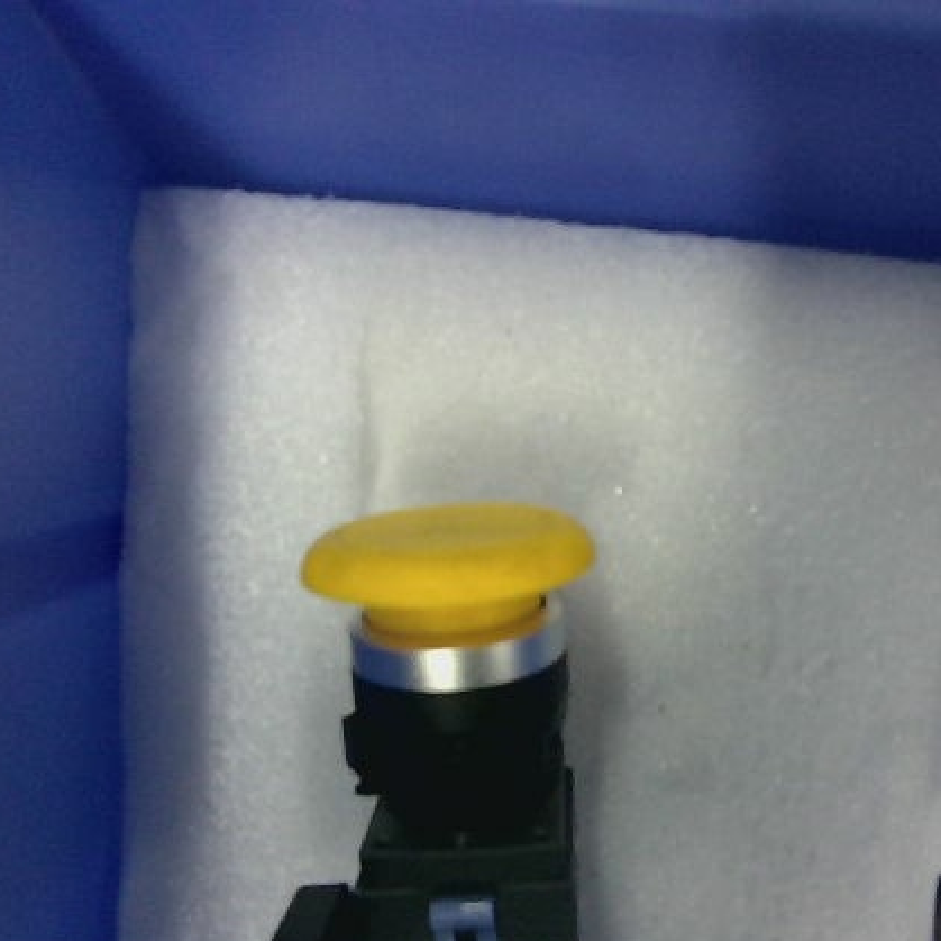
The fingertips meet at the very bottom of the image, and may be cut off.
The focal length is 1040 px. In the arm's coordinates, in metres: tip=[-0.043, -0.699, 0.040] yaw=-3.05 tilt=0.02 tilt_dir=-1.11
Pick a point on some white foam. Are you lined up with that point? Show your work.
White foam: at (845, 564)
Going straight down, the gripper lands at: (632, 884)
Gap right in the picture ≈ 0.035 m
Gap up in the picture ≈ 0.052 m
Picture right, in the arm's axes = (cos(yaw), sin(yaw)) = (cos(-3.05), sin(-3.05)) = (-0.996, -0.091)
Picture up, in the arm's axes = (-sin(yaw), cos(yaw)) = (0.091, -0.996)
Move = gap right × picture right + gap up × picture up = 0.035 × (-0.996, -0.091) + 0.052 × (0.091, -0.996) = (-0.030, -0.055) m
Target = tip + move = (-0.043, -0.699) + (-0.030, -0.055) = (-0.073, -0.754) m
Length of the move = √((-0.030)² + (-0.055)²) = 0.063 m
Lined up (within 0.02 m)? 0.063 ≥ 0.02, so no
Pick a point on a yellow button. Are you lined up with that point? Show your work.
Yellow button: at (450, 672)
Going straight down, the gripper lands at: (632, 884)
Gap right in the picture ≈ -0.024 m
Gap up in the picture ≈ 0.043 m
Picture right, in the arm's axes = (cos(yaw), sin(yaw)) = (cos(-3.05), sin(-3.05)) = (-0.996, -0.091)
Picture up, in the arm's axes = (-sin(yaw), cos(yaw)) = (0.091, -0.996)
Move = gap right × picture right + gap up × picture up = -0.024 × (-0.996, -0.091) + 0.043 × (0.091, -0.996) = (0.028, -0.041) m
Target = tip + move = (-0.043, -0.699) + (0.028, -0.041) = (-0.015, -0.740) m
Length of the move = √(0.028² + (-0.041)²) = 0.050 m
Lined up (within 0.02 m)? 0.050 ≥ 0.02, so no
